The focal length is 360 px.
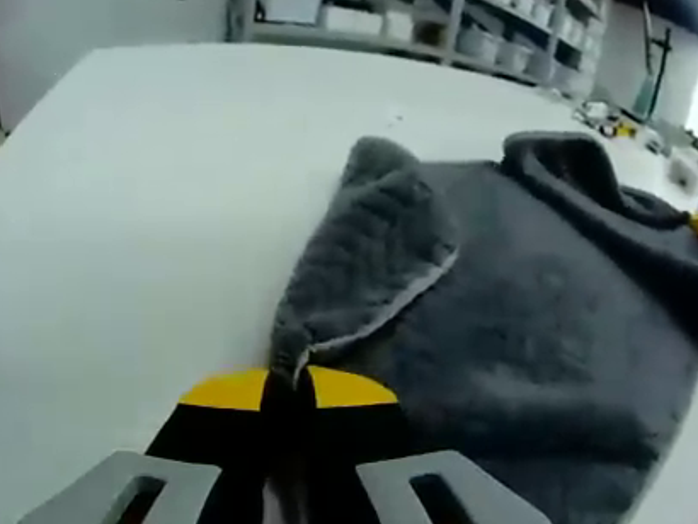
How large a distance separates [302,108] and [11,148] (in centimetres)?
34.6

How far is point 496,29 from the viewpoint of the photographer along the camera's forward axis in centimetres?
307.1

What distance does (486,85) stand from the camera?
97.0 centimetres

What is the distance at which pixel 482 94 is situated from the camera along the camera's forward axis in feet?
2.65

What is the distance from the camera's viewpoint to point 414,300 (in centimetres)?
18.3

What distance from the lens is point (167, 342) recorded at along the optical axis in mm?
143

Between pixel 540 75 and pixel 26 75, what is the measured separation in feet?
14.58

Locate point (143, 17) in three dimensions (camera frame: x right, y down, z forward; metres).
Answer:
(-1.279, -1.571, 1.660)

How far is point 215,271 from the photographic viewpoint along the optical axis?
0.601 ft

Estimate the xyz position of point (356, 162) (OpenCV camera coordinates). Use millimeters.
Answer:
(6, -68, 243)

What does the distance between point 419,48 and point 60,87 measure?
2.46 m

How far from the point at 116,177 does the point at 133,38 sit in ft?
7.73

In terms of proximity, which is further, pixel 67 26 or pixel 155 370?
pixel 67 26

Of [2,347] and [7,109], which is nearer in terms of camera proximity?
[2,347]

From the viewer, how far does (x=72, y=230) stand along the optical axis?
175 millimetres

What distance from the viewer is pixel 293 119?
38.0 cm

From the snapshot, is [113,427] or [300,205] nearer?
[113,427]

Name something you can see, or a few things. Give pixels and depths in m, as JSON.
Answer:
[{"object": "white table", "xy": [104, 244], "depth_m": 0.175}, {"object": "grey towel", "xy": [532, 298], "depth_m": 0.199}]
